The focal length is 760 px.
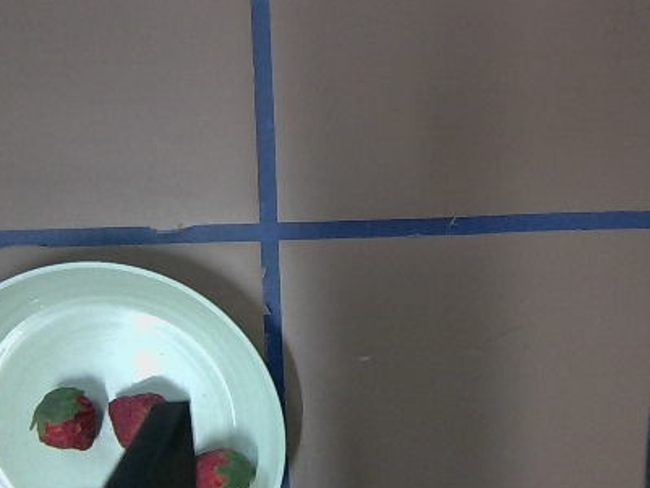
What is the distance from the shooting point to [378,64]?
388 mm

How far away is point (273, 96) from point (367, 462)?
208 mm

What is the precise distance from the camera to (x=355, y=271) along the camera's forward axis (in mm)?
407

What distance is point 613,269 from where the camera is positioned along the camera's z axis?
1.323 ft

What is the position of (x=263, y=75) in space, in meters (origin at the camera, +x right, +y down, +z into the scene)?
(-0.031, -0.087, 0.391)

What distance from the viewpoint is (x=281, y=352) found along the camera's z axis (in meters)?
0.416

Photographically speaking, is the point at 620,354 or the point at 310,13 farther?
the point at 620,354

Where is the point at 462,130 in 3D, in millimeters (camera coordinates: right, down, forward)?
(72, -59, 393)

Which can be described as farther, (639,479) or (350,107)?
(639,479)

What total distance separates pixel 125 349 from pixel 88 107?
0.421ft

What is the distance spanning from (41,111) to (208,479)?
208 mm

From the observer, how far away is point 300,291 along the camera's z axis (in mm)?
410

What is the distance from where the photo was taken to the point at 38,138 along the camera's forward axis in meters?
0.401

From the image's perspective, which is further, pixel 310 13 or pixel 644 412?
pixel 644 412

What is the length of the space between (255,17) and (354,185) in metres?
0.099

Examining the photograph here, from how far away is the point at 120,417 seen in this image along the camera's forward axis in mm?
402

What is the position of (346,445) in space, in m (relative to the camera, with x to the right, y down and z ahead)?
(0.012, 0.112, 0.425)

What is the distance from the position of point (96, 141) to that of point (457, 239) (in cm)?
19.6

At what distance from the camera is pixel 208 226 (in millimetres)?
405

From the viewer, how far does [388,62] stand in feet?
1.273

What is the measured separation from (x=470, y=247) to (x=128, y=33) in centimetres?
20.9
